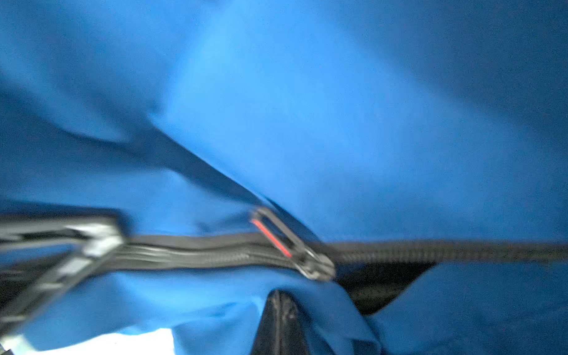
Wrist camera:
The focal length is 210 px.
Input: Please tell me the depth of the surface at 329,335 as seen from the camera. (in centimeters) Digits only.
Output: 8.2
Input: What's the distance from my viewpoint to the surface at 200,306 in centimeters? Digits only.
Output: 9.4
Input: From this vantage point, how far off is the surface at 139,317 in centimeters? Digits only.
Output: 9.8
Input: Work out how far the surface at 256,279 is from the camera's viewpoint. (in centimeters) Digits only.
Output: 8.9
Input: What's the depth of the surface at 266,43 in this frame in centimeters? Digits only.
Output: 5.9
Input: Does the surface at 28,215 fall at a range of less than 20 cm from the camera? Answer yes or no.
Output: Yes
